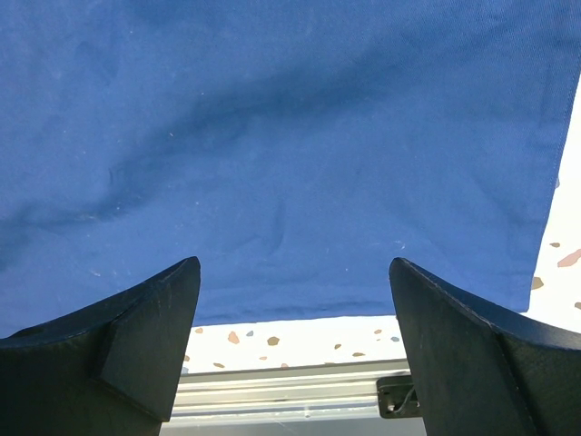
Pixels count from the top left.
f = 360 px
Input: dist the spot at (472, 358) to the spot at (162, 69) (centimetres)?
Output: 19.7 centimeters
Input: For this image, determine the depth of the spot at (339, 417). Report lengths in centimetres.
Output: 42.6 centimeters
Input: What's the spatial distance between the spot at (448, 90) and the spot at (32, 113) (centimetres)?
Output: 24.6 centimeters
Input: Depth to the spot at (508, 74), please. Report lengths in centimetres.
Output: 18.8 centimeters
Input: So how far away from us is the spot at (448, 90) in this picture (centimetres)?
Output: 19.6 centimeters
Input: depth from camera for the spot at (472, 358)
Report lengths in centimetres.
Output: 8.0 centimeters
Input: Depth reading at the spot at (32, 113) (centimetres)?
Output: 21.4 centimeters
